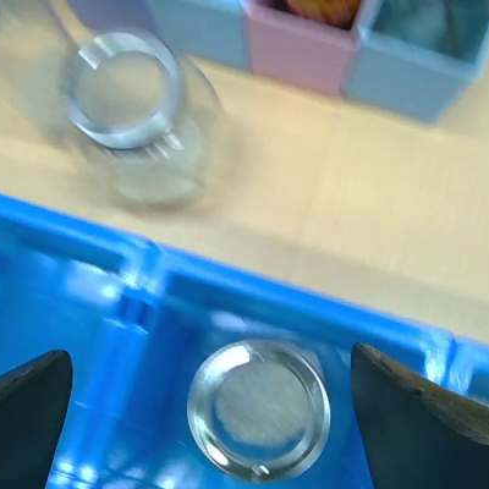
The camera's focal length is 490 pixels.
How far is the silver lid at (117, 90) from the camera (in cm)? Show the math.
True size ≈ 6.7 cm
Opposite edges: (64, 90), (183, 90)
Apparent size = 183 − 64 = 119 px
Distance from the camera = focal length × true size ÷ apparent size = 490 × 6.7 ÷ 119 = 27.6 cm
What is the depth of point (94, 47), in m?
0.268
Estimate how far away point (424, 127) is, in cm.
35.0
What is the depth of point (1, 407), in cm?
10.8
